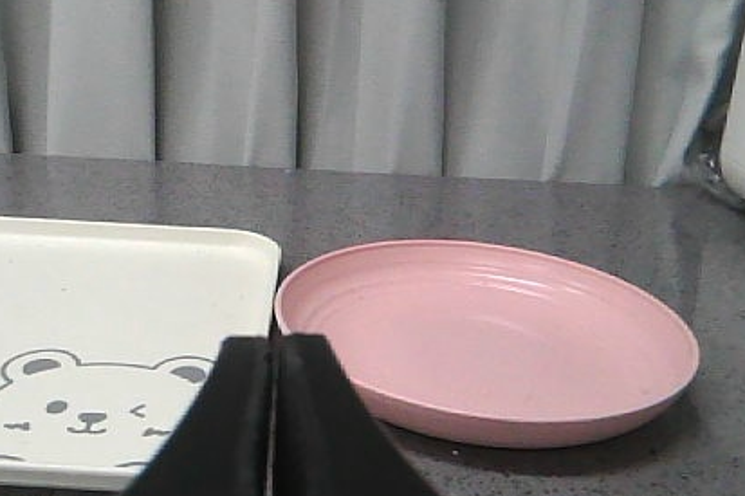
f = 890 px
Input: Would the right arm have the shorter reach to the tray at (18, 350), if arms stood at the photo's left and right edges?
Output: no
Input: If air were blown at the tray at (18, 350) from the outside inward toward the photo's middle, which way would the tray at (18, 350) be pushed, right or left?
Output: right
